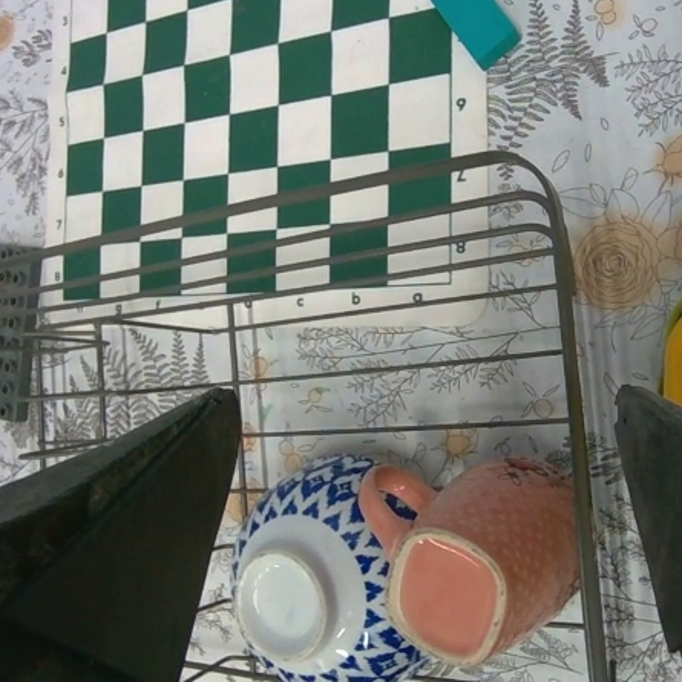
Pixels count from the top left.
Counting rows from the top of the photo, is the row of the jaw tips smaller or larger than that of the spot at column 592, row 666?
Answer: Smaller
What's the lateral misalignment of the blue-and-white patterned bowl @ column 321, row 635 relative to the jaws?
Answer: Left by 0.045 meters
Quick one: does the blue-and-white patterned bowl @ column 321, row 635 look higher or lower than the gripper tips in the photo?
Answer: Lower
